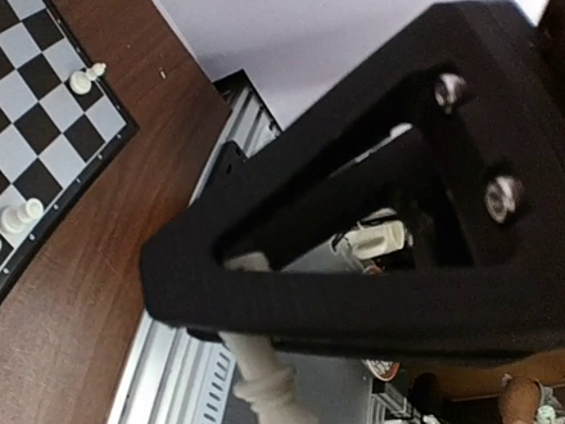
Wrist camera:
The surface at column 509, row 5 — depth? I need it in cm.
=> roughly 7.4 cm
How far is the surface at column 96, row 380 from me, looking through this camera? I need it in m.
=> roughly 0.298 m
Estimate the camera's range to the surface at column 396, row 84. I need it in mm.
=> roughly 74 mm
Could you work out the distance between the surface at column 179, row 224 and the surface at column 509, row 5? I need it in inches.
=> roughly 3.2 in
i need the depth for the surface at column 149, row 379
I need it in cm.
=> roughly 34.1 cm
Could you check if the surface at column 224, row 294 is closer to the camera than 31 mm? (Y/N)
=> N
